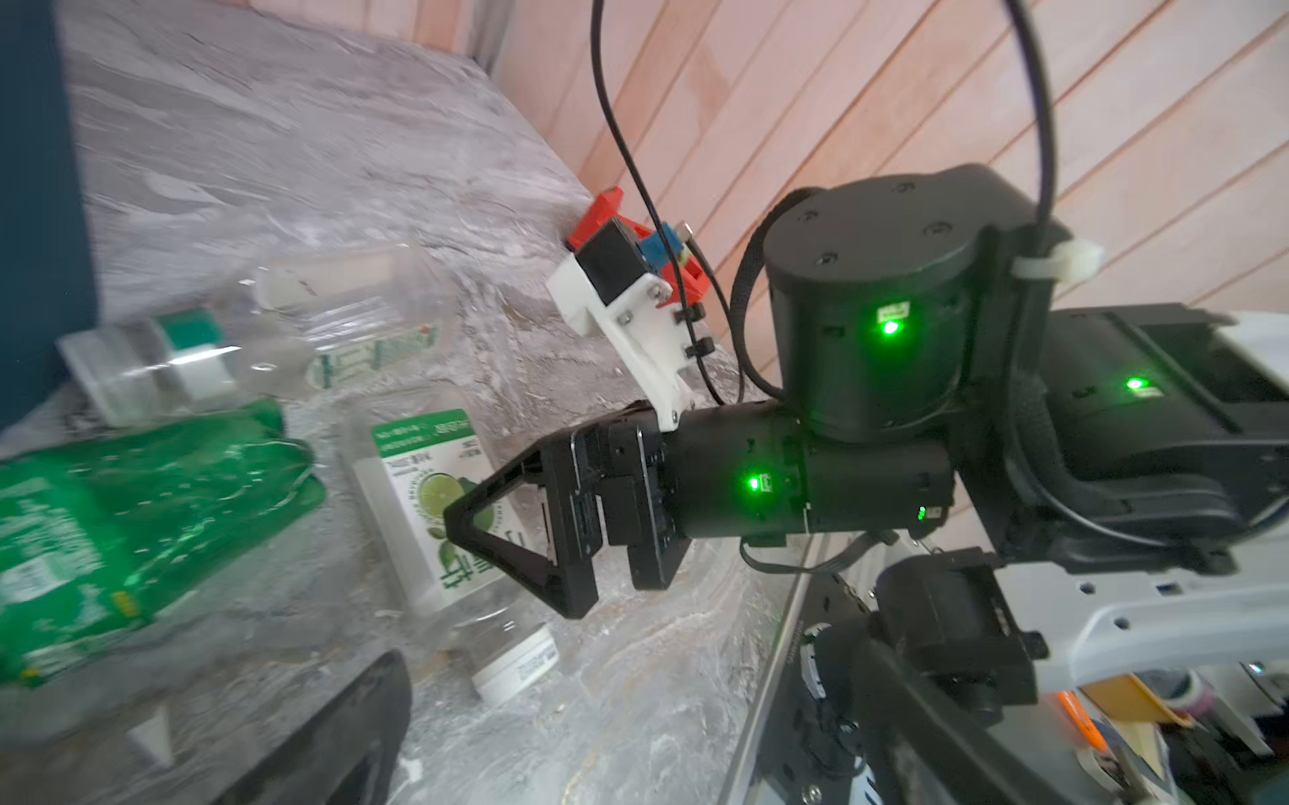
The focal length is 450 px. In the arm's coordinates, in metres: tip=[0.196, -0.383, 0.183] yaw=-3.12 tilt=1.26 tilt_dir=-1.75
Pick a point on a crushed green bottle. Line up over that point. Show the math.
Crushed green bottle: pixel (127, 515)
Where the gripper would land: (429, 773)
Gap right in the image ≈ -0.135 m
Gap up in the image ≈ 0.062 m
Image right, in the arm's axes = (cos(yaw), sin(yaw)) = (cos(-3.12), sin(-3.12)) = (-1.000, -0.022)
Image up, in the arm's axes = (-sin(yaw), cos(yaw)) = (0.022, -1.000)
Move = gap right * image right + gap up * image up = -0.135 * (-1.000, -0.022) + 0.062 * (0.022, -1.000) = (0.136, -0.059) m
Goal = tip + move = (0.196, -0.383) + (0.136, -0.059) = (0.332, -0.442) m
Length of the move = sqrt(0.136^2 + (-0.059)^2) = 0.148 m
Lined up to begin with (within 0.02 m)? 0.148 >= 0.02, so no
